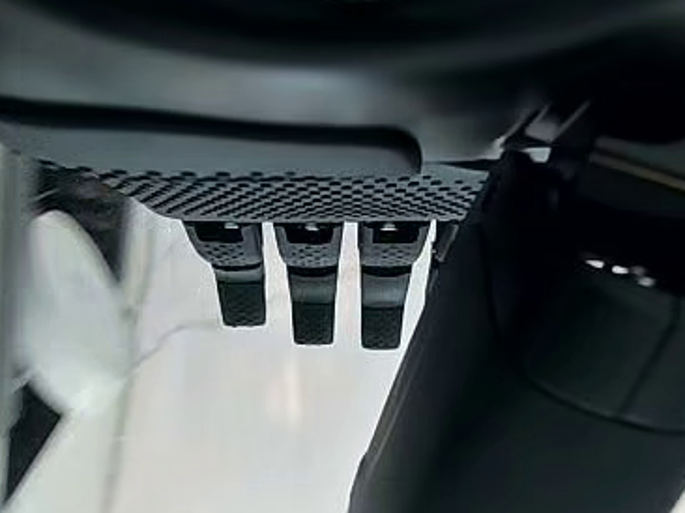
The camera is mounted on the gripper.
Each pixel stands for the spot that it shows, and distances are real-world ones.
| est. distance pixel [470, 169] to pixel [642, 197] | 2.6 cm |
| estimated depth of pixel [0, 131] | 6.5 cm |
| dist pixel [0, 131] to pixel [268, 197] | 4.1 cm |
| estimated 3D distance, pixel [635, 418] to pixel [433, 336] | 2.1 cm |
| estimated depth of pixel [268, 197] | 9.8 cm |
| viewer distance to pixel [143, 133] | 6.4 cm |
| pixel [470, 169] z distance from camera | 7.6 cm |
